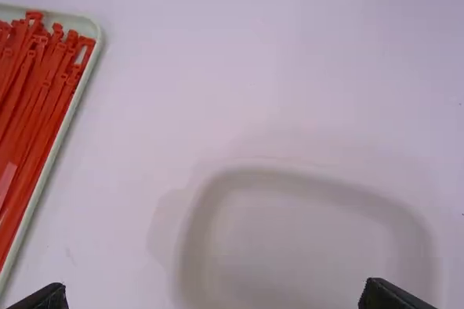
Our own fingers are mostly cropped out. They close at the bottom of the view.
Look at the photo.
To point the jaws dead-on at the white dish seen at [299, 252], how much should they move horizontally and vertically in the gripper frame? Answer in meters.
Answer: right: 0.07, down: 0.09
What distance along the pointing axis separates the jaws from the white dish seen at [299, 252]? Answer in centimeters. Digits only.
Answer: 14
